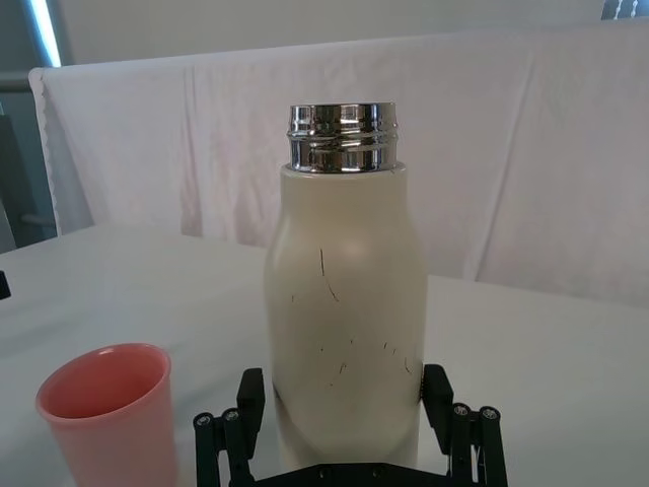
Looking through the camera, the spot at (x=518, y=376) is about 13.5 in away.
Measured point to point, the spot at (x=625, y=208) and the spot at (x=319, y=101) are 16.7 in apart.
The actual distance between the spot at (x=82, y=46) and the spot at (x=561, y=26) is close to 48.3 in.
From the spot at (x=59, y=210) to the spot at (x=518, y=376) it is 38.0 in.
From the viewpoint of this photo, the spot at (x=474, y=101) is 19.9 in away.
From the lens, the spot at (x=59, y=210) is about 35.1 in away.
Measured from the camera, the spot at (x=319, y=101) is 23.5 in away.
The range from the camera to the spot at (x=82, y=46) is 44.5 in.
